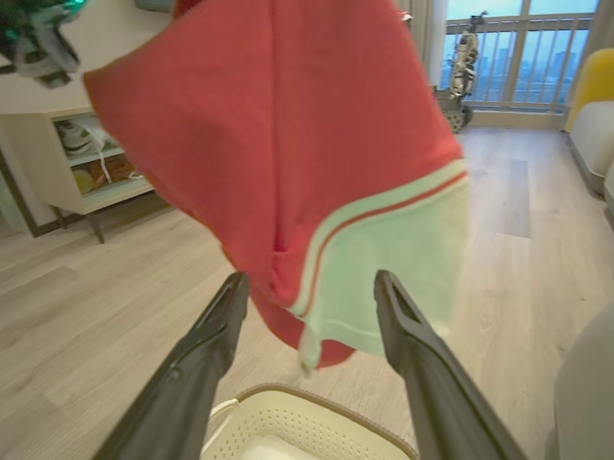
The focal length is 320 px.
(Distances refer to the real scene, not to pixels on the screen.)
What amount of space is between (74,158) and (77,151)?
0.135ft

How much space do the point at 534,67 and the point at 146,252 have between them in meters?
3.888

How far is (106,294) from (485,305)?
1127mm

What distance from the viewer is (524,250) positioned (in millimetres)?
1121

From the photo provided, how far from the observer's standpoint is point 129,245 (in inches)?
50.85

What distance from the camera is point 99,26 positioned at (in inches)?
57.84

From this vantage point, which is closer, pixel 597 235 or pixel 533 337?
pixel 533 337

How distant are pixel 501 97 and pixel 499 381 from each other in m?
3.677

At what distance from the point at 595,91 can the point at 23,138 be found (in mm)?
3314

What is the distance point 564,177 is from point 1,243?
2.863 m

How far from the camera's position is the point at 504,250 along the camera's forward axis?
1.126m

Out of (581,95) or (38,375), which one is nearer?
(38,375)

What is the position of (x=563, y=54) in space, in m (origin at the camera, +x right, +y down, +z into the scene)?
(2.448, -1.680, 2.985)

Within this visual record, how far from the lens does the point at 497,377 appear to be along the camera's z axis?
673 millimetres

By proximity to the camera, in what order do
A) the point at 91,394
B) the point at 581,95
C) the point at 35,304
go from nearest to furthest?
1. the point at 91,394
2. the point at 35,304
3. the point at 581,95

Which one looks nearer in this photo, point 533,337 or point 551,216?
point 533,337

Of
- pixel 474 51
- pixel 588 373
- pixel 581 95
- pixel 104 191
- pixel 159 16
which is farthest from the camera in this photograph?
pixel 474 51

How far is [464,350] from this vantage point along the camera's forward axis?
74.1 cm

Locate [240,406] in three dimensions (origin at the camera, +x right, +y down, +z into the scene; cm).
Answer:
(-10.3, 27.2, 49.3)

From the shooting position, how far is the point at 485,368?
2.291 ft

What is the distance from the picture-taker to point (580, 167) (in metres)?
1.928

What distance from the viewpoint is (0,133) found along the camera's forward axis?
1.237 meters

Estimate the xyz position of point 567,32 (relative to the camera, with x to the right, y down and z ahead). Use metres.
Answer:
(2.437, -1.848, 2.906)
